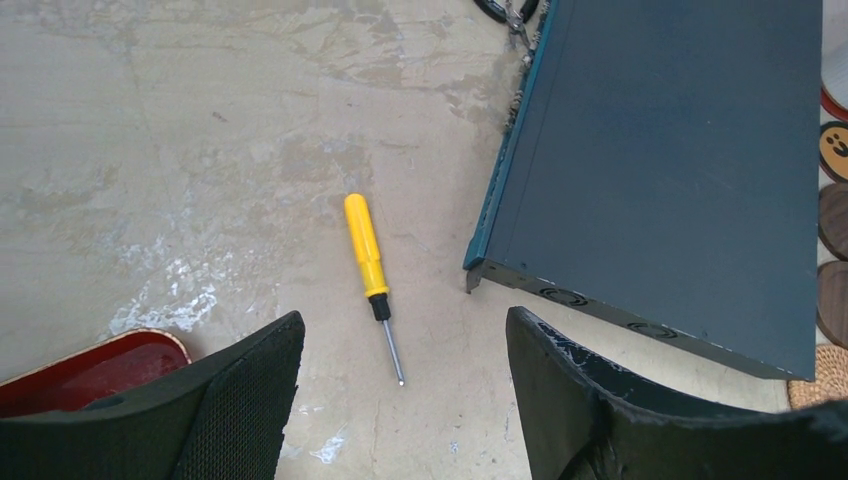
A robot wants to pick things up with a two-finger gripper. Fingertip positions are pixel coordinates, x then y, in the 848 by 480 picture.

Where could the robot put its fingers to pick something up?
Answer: [[349, 295], [399, 283]]

